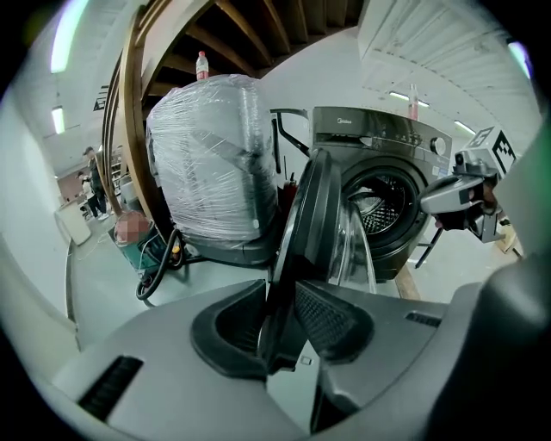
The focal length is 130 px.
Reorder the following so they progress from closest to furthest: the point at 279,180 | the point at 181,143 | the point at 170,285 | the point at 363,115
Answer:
the point at 363,115
the point at 181,143
the point at 170,285
the point at 279,180

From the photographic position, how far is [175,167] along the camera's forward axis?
1.773 feet

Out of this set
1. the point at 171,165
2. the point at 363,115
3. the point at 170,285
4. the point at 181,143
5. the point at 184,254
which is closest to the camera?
the point at 363,115

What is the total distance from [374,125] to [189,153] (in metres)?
0.744

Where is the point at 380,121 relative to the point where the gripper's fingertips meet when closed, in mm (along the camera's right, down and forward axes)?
(324, -367, 183)

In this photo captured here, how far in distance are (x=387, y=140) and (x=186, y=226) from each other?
1.091 metres

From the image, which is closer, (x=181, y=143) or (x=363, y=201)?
(x=181, y=143)

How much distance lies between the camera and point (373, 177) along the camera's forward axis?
39.9 cm

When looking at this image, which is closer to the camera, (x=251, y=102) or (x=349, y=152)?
(x=349, y=152)

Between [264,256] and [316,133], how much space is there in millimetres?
696

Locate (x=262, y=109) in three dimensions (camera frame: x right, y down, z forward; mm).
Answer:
(-79, -575, 569)

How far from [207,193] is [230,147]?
9.54 inches

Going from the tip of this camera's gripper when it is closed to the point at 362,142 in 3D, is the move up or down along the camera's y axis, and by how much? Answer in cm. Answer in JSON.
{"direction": "up", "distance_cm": 30.4}

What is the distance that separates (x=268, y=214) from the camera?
0.790m

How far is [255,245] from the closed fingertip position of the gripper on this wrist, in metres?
0.659

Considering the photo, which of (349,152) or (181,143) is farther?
(181,143)

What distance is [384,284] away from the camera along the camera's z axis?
639 millimetres

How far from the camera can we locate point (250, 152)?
22.12 inches

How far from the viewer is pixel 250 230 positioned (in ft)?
2.252

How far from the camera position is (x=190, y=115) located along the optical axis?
0.418 m

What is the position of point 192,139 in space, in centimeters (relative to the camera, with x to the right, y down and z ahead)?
(-37.9, -35.5, 46.9)

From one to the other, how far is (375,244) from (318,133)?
57.8 centimetres

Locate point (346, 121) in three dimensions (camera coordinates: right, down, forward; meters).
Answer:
(0.226, -0.316, 0.335)

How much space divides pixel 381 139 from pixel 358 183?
0.582ft

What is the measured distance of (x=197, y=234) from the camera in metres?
0.749

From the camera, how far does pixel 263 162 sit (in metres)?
0.661

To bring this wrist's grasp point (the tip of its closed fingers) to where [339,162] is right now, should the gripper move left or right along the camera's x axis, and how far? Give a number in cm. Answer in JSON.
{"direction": "right", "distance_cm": 20.9}
